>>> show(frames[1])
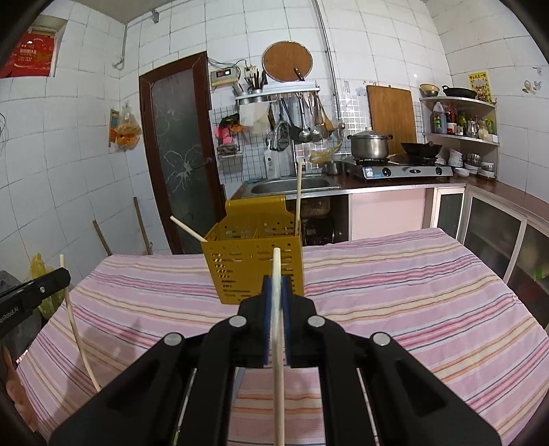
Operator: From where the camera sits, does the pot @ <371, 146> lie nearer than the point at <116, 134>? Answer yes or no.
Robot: yes
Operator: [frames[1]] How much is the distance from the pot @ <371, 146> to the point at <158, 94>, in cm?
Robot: 168
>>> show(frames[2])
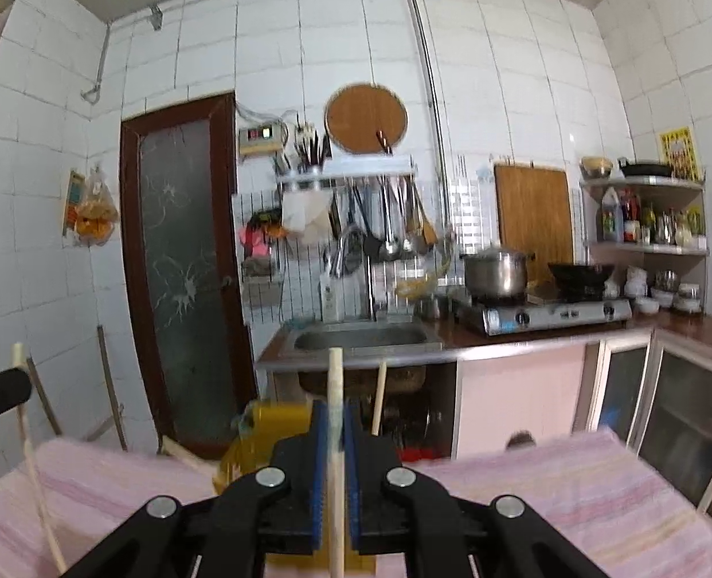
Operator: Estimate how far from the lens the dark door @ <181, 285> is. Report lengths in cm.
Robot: 158
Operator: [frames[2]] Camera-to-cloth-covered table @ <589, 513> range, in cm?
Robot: 29
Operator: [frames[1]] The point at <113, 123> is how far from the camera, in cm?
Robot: 124
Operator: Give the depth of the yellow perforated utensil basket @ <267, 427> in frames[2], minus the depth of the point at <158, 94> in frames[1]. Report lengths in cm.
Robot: -98
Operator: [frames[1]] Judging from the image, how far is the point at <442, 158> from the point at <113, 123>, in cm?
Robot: 290
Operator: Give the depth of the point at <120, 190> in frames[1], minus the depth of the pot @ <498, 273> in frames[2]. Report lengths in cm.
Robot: 26
